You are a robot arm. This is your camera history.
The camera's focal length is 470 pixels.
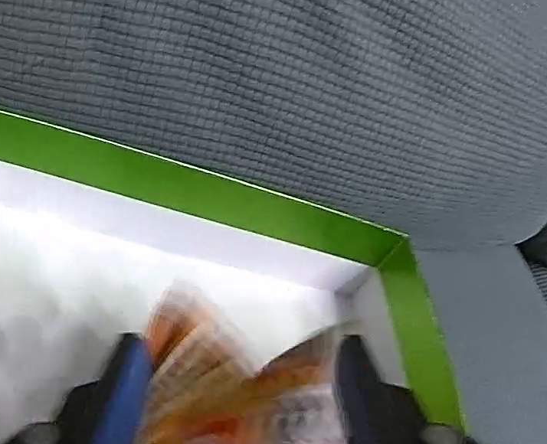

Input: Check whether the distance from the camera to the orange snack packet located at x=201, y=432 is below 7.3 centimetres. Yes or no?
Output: No
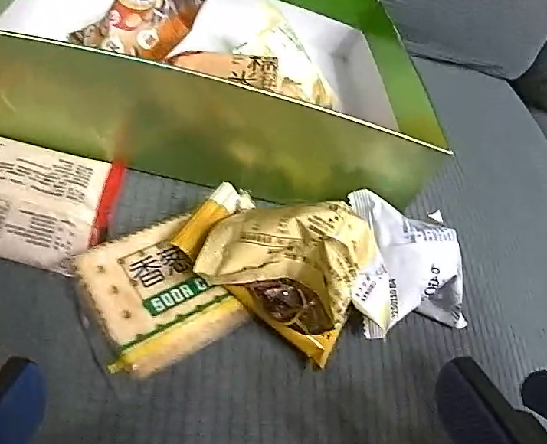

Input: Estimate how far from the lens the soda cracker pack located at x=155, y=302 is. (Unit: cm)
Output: About 18.7 centimetres
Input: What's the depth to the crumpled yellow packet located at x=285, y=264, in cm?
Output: About 19.1 centimetres
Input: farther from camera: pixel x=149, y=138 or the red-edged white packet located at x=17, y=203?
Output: Pixel x=149, y=138
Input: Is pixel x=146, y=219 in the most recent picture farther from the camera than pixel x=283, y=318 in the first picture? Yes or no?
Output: No
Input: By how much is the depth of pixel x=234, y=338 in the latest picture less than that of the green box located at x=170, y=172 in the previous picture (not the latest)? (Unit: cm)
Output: 3.6 centimetres
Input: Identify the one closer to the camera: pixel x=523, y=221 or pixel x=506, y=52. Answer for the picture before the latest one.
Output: Pixel x=506, y=52
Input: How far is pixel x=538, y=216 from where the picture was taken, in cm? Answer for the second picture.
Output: About 39.9 centimetres
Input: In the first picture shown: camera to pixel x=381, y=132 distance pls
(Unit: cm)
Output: About 30.4 centimetres
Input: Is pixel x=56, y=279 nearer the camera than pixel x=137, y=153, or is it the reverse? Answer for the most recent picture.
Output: Pixel x=56, y=279
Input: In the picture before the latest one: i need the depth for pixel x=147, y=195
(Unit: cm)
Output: About 25.5 centimetres
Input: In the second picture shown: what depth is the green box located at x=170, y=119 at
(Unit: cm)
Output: About 21.6 centimetres
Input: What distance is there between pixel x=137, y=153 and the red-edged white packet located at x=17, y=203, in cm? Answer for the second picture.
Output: About 6.8 centimetres
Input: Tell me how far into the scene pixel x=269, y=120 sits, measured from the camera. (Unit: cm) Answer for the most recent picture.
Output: About 21.9 centimetres
